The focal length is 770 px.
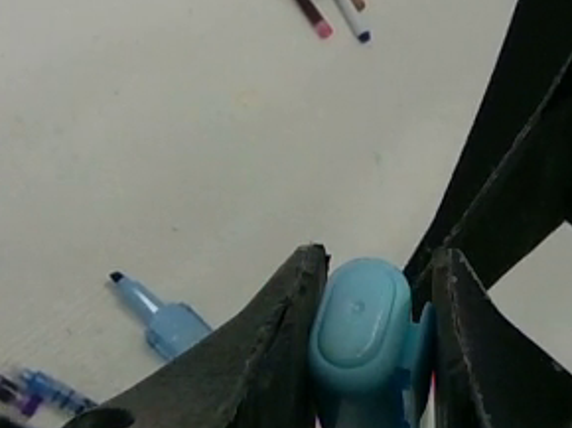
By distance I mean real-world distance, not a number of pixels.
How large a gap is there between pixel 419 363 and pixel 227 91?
411 millimetres

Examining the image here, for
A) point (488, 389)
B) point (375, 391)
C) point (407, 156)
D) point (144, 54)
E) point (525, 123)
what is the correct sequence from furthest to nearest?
point (407, 156) > point (144, 54) > point (525, 123) > point (375, 391) > point (488, 389)

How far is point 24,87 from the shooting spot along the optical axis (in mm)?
458

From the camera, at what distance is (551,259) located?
561 mm

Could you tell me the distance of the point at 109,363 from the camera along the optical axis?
409 mm

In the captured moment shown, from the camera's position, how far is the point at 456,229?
6.52 inches

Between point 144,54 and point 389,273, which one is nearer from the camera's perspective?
point 389,273

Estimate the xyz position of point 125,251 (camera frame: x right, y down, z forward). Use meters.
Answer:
(-0.083, 0.019, 0.438)

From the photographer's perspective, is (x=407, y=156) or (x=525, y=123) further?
(x=407, y=156)

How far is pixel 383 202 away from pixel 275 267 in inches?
3.84

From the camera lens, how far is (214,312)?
1.447 feet

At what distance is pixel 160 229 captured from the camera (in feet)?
1.480

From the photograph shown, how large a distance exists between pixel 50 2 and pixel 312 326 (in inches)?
16.78

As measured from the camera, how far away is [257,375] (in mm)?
90

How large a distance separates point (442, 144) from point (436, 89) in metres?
0.053

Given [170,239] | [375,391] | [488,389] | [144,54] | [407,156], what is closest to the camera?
[488,389]

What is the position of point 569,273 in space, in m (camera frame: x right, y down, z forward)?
(0.212, 0.046, 0.561)

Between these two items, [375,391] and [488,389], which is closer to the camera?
[488,389]

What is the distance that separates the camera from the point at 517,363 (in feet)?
0.288

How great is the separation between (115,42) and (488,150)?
37.5 centimetres

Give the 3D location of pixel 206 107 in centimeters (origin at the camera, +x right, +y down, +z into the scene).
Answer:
(-4.9, -6.8, 50.0)

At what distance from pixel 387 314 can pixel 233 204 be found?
14.32 inches

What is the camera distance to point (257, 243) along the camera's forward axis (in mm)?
470
